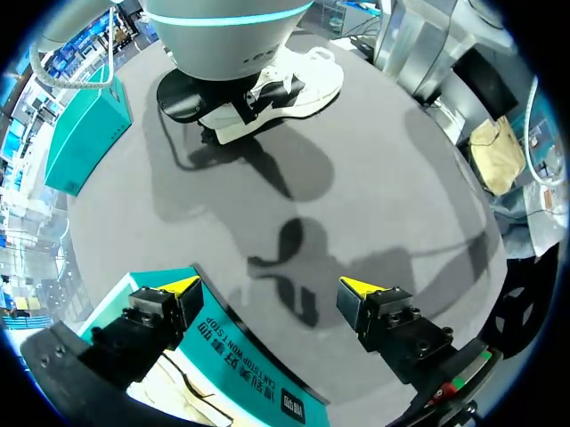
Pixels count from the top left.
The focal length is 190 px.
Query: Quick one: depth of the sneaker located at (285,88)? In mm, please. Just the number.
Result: 258
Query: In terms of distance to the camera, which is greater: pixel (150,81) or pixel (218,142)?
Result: pixel (150,81)
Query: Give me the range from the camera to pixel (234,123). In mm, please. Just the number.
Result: 280
